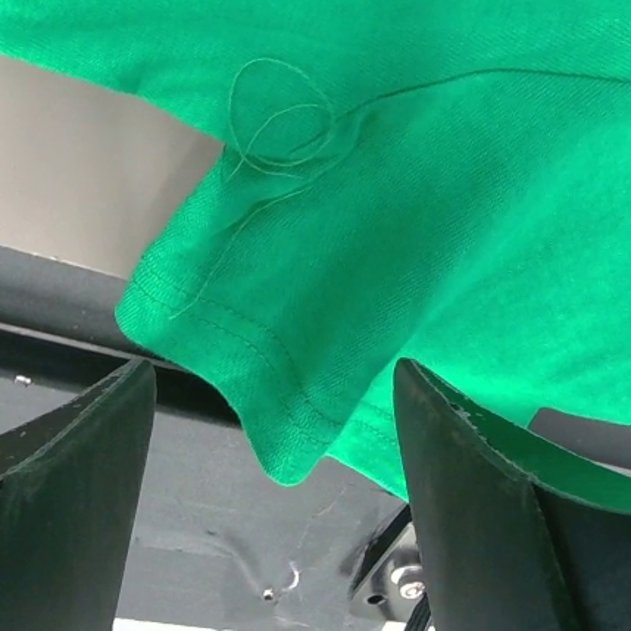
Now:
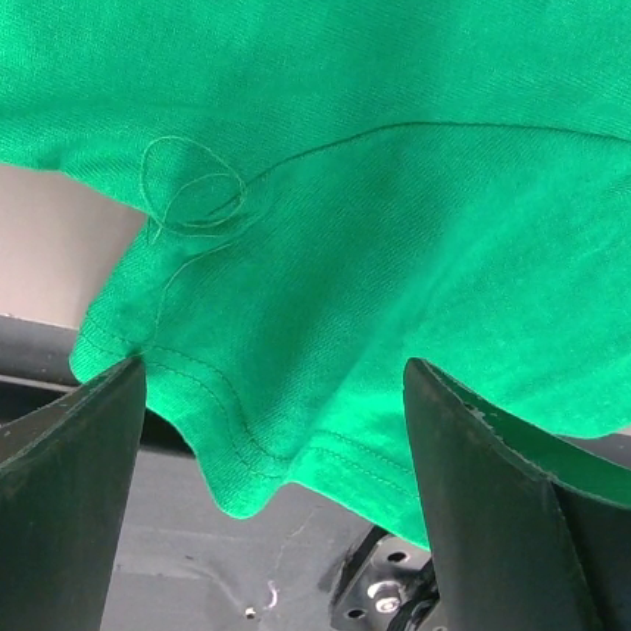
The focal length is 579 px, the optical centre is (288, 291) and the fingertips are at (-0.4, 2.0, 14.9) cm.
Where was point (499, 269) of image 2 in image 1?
[568, 237]
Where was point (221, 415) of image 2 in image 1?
[272, 377]
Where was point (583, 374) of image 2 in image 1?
out of view
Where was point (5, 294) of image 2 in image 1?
[54, 233]
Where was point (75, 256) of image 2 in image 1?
[137, 193]
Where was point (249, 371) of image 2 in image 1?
[306, 330]
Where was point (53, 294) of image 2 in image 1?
[107, 235]
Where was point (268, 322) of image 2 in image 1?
[330, 279]
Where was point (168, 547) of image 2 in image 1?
[190, 521]
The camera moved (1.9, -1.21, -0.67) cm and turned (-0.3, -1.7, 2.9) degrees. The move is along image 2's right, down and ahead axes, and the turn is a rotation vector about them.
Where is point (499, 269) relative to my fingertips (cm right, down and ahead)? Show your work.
In image 1: (568, 237)
Lens distortion: small
Without the rotation = (568, 237) rotated by (0.3, 1.7, -2.9) degrees = (586, 218)
Disparity in x = 586 − 499 = 87 px
Pixels from centre = 586 − 288 = 298 px
Depth = (focal length × move right − pixels from centre × move ahead) / disparity = (579 × 1.9 − 298 × (-0.67)) / 87 = (1100.1 − (-199.66)) / 87 = 1299.76 / 87 = 14.9 cm
Right of the camera = (x − centre x) × depth / focal length = (499 − 288) × 14.9 / 579 = 5.4 cm
Down from the camera = (y − centre y) × depth / focal length = (269 − 291) × 14.9 / 579 = -0.6 cm
From the fingertips = (right, down, depth) − fingertips = (5.4, -0.6, 14.9) − (-0.4, 2.0, 14.9) = (5.8, -2.6, 0.0) cm
Between the fingers? no
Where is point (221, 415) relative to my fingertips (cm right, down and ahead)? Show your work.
In image 1: (272, 377)
Lens distortion: small
Without the rotation = (272, 377) rotated by (0.3, 1.7, -2.9) degrees = (293, 374)
Disparity in x = 293 − 221 = 72 px
Pixels from centre = 293 − 288 = 5 px
Depth = (focal length × move right − pixels from centre × move ahead) / disparity = (579 × 1.9 − 5 × (-0.67)) / 72 = (1100.1 − (-3.35)) / 72 = 1103.45 / 72 = 15.3 cm
Right of the camera = (x − centre x) × depth / focal length = (221 − 288) × 15.3 / 579 = -1.8 cm
Down from the camera = (y − centre y) × depth / focal length = (415 − 291) × 15.3 / 579 = 3.3 cm
From the fingertips = (right, down, depth) − fingertips = (-1.8, 3.3, 15.3) − (-0.4, 2.0, 14.9) = (-1.4, 1.3, 0.4) cm
Between the fingers? maybe
